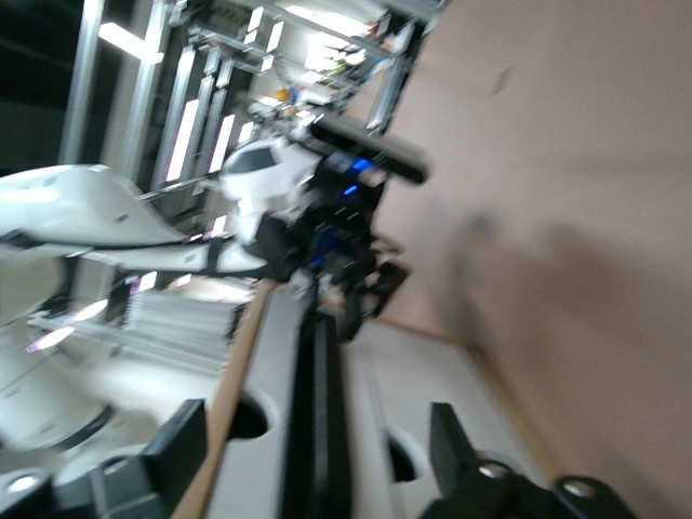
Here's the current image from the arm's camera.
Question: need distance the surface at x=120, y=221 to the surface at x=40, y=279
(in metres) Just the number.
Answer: 0.15

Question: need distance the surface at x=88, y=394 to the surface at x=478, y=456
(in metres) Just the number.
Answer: 0.68

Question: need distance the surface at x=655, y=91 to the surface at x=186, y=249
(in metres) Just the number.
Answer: 0.58

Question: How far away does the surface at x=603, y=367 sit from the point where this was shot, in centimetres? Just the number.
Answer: 24

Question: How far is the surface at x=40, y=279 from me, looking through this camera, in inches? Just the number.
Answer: 24

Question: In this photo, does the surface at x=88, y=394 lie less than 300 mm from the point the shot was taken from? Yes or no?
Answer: No.

